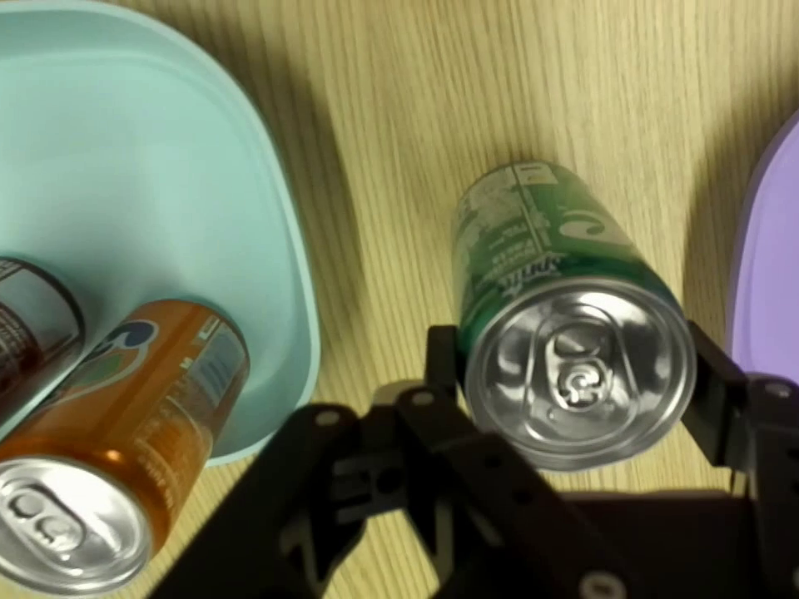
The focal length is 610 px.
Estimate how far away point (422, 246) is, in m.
0.257
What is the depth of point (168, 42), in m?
0.217
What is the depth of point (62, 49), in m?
0.222
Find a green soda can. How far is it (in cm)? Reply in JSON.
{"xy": [545, 240], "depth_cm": 15.5}
